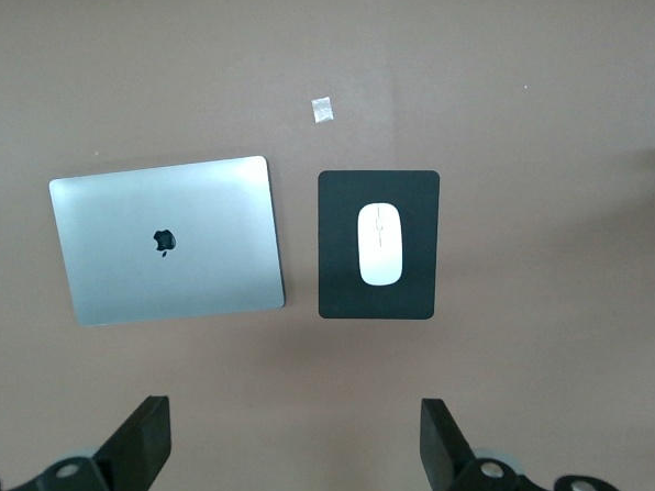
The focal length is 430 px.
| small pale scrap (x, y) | (x=320, y=109) |
